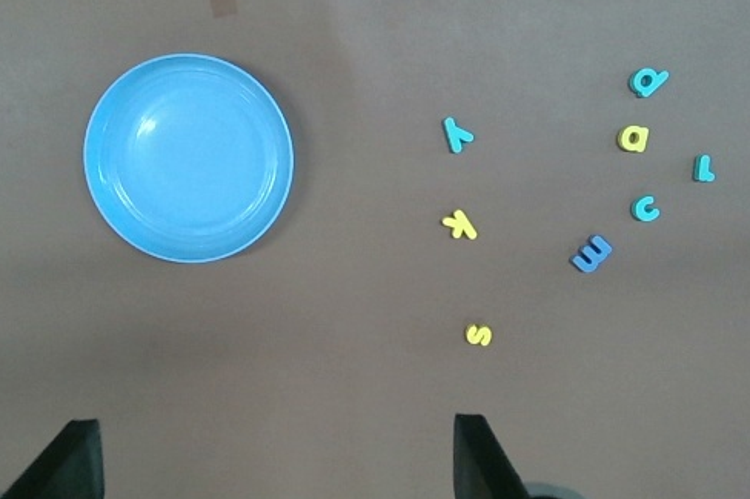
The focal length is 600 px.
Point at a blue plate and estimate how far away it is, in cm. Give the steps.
Position in the image: (188, 146)
Edges: (114, 84), (262, 232)
Apparent span = sqrt((262 - 114)**2 + (232 - 84)**2) = 209 px
Physical span ~ 19.6 cm
Distance from the camera = focal length * physical span / apparent span = 600 * 19.6 / 209 = 56.3 cm
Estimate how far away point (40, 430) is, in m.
0.625
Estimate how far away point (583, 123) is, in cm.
58.2
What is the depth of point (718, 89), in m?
0.578
